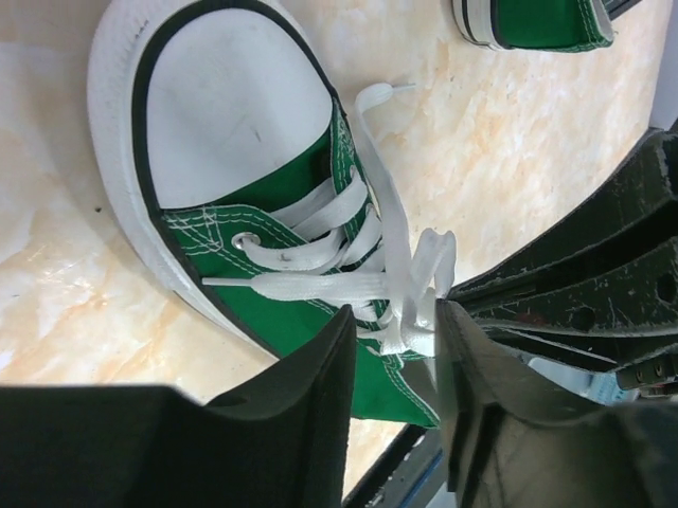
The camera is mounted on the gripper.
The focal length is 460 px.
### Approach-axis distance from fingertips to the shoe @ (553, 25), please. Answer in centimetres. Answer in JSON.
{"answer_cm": 16.0}

